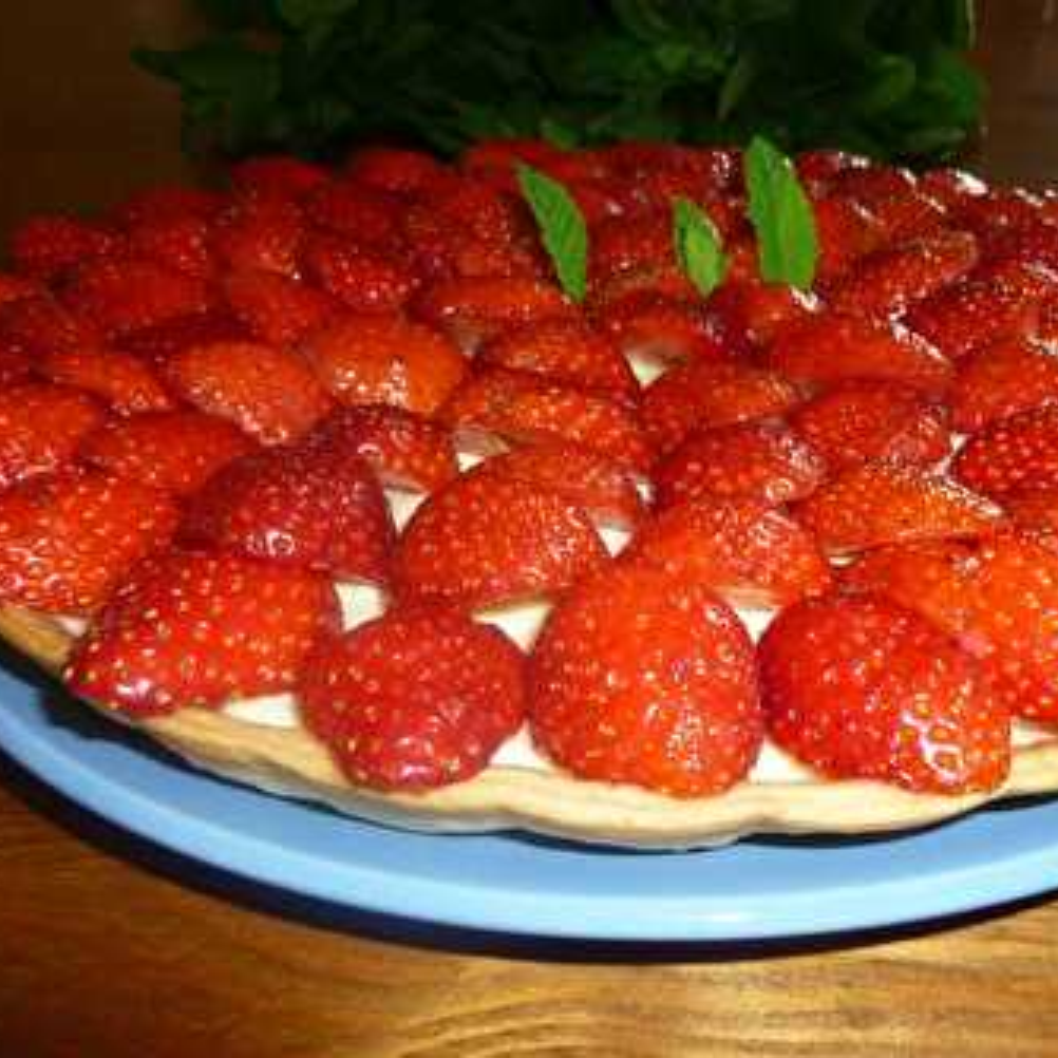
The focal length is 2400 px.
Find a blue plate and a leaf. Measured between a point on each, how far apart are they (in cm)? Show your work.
Blue plate: at (679, 885), depth ~ 35.8 cm
Leaf: at (780, 216), depth ~ 49.8 cm
Difference in the image plane ~ 12.0 cm
Depth difference = 49.8 - 35.8 = 14.0 cm
Total distance = sqrt(difference in the image plane**2 + depth difference**2) = sqrt(12.0**2 + 14.0**2) = 18.4 cm
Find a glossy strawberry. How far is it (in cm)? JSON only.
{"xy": [45, 543], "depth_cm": 39.4}
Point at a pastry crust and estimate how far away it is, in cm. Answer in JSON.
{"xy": [730, 809], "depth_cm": 35.7}
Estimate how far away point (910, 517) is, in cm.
40.5
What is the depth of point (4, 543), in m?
0.39
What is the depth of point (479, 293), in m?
0.49
